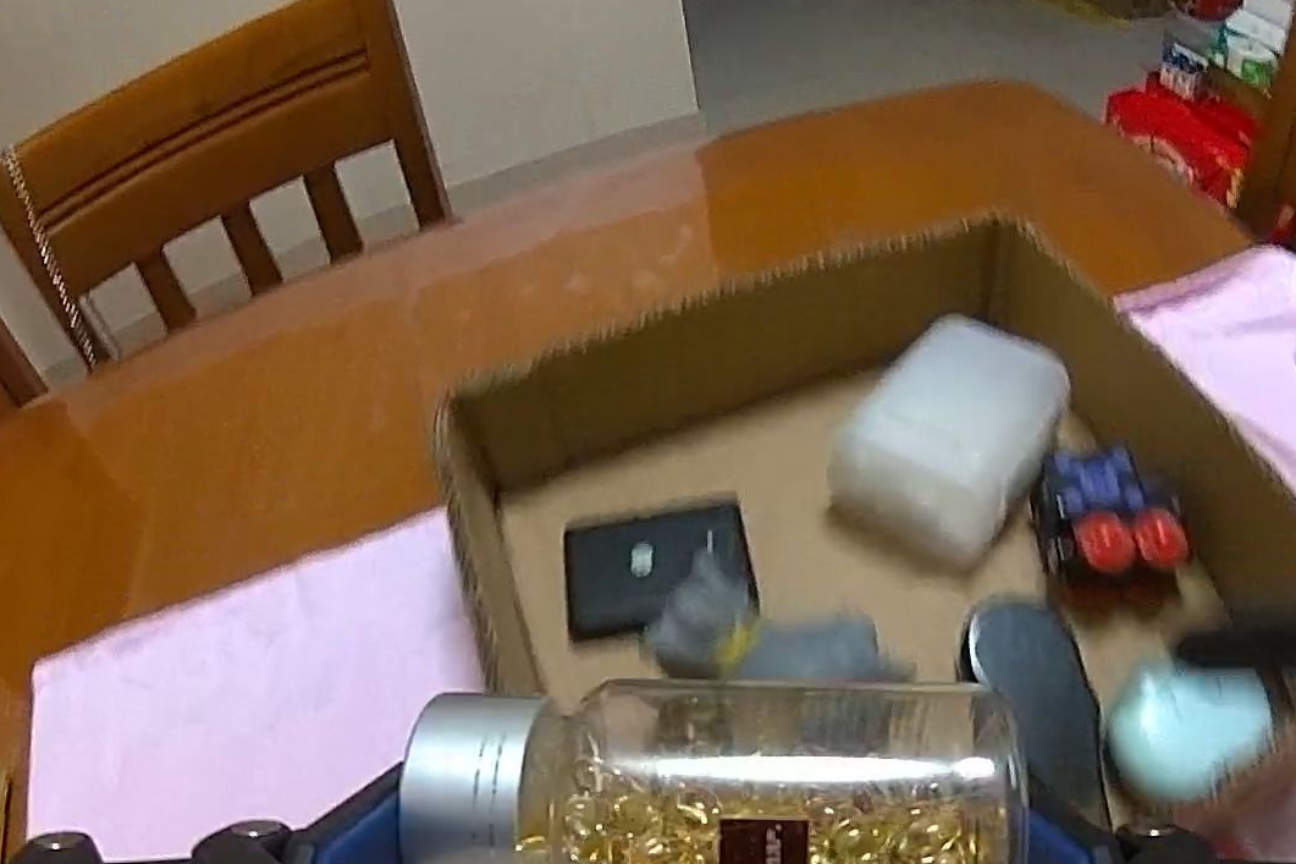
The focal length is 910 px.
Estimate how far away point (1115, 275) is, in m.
0.437
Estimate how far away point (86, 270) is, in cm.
61.4
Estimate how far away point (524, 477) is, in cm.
36.7
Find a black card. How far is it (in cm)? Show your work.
Pixel: (626, 568)
Opposite edges: (565, 586), (748, 553)
Size in pixels = sqrt((748 - 565)^2 + (586 - 553)^2) = 186 px
Real size ≈ 6.7 cm
Distance from the camera = focal length * real size / size in pixels = 910 * 6.7 / 186 = 32.8 cm
